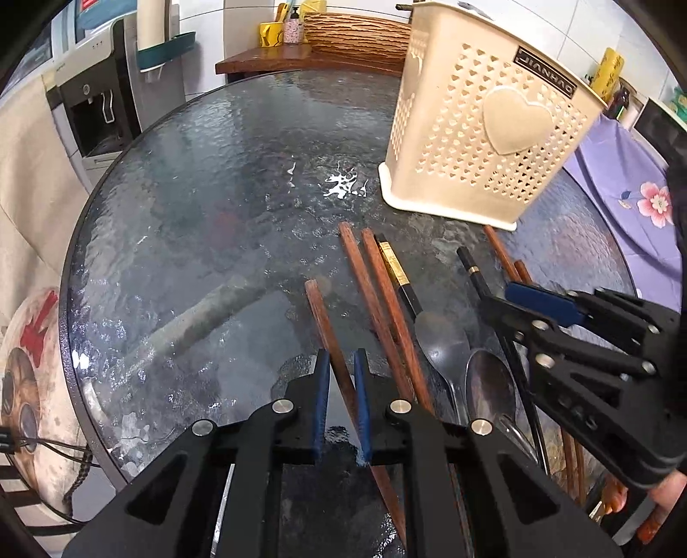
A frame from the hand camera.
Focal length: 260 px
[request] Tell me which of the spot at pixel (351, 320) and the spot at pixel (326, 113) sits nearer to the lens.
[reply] the spot at pixel (351, 320)
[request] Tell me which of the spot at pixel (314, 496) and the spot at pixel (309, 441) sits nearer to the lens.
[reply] the spot at pixel (309, 441)
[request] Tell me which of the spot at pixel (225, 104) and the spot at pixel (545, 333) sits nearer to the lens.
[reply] the spot at pixel (545, 333)
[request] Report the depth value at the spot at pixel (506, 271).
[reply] roughly 17.8 centimeters
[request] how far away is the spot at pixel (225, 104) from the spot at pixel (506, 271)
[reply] roughly 40.6 centimeters
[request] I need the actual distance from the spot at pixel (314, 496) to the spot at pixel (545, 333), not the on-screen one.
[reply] roughly 12.8 centimeters
